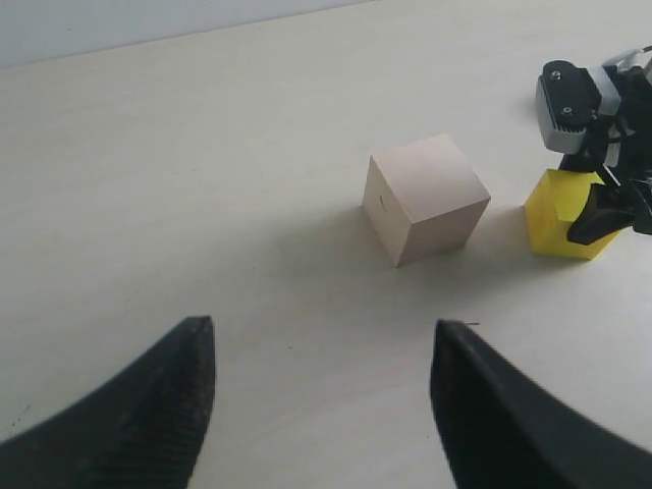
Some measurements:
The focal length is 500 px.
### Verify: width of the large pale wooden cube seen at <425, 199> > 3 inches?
yes

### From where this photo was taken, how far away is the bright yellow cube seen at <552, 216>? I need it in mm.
455 millimetres

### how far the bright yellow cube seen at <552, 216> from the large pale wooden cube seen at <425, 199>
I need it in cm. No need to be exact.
12 centimetres

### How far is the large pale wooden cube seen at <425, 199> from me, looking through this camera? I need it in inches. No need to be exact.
17 inches

